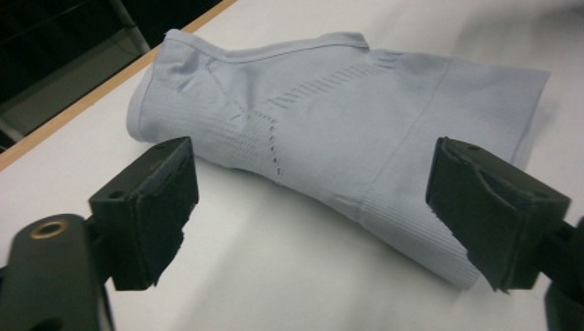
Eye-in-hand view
Which one is more distant from the lens: the spot at <197, 46> or the spot at <502, 113>?
[A] the spot at <502, 113>
[B] the spot at <197, 46>
[B]
how far between the spot at <343, 250> and the garment at pixel <331, 130>
[A] 69 millimeters
[B] 40 millimeters
[C] 23 millimeters
[A]
Find the distance between the garment at pixel <331, 130> and the camera.
[A] 307 millimeters
[B] 178 millimeters
[B]
Now determine: the spot at <263, 157> or the spot at <150, 215>, which is farther from the camera?
[A] the spot at <263, 157>
[B] the spot at <150, 215>
[A]
How far is the spot at <197, 46> located from the spot at <456, 91>?
[A] 318 millimeters
[B] 221 millimeters
[C] 154 millimeters
[D] 107 millimeters
[B]
Give me the range from the camera to the spot at <456, 91>.
[A] 923 millimeters
[B] 437 millimeters
[C] 98 millimeters
[D] 207 millimeters
[D]
Quick one: depth of the spot at <343, 250>?
[A] 97 millimeters
[B] 168 millimeters
[B]
